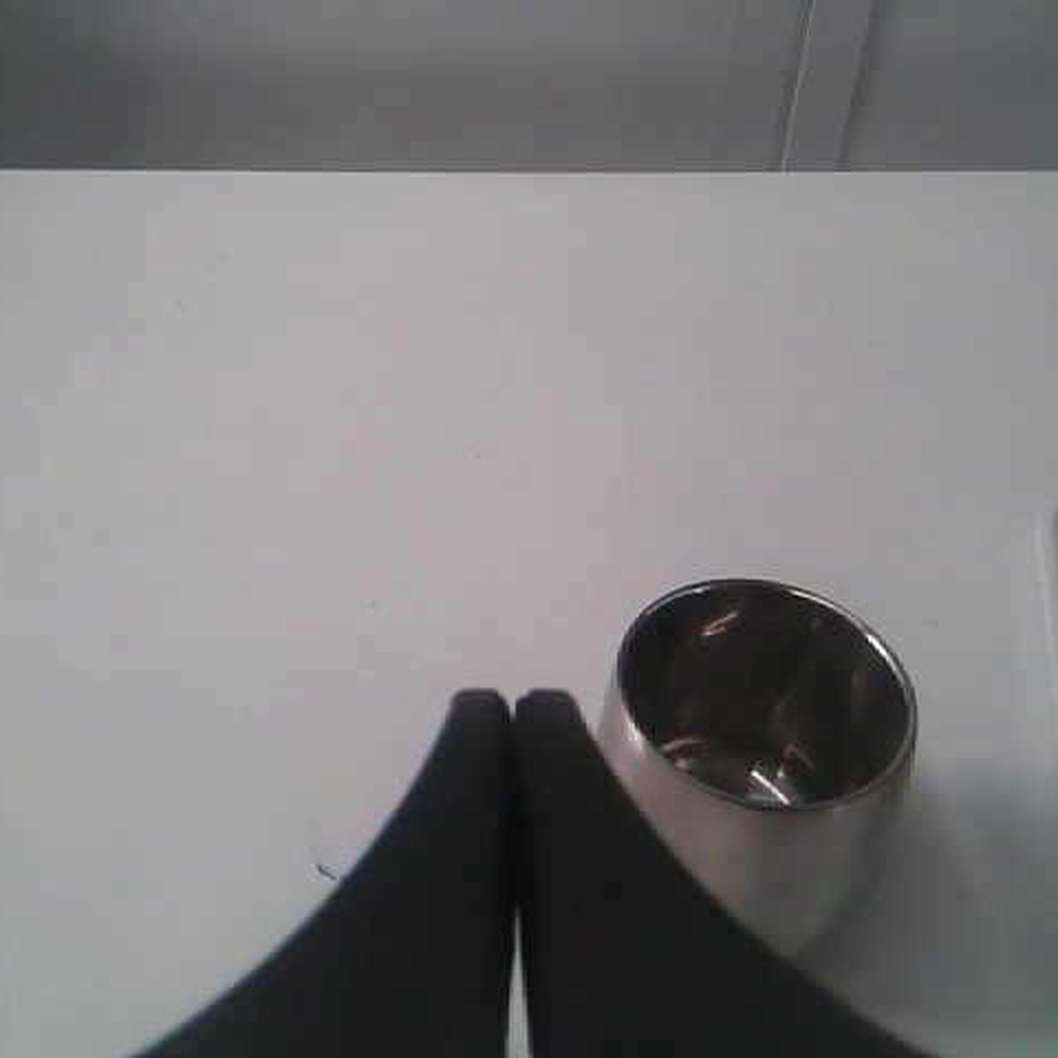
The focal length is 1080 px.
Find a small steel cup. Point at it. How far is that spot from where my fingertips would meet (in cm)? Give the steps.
Where the fingertips would meet: at (509, 769), depth ≈ 12.0 cm
Small steel cup: at (754, 728), depth ≈ 29.5 cm
Ahead = object depth − fingertip depth = 29.5 − 12.0 = 17.5 cm
Right of the fingertips ≈ 6.9 cm
Down from the fingertips ≈ 3.5 cm
Distance = √(ahead² + right² + down²) = √(17.5² + 6.9² + 3.5²) = 19.1 cm
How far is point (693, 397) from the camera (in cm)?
46.5
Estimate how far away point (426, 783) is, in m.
0.09
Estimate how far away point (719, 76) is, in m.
0.99
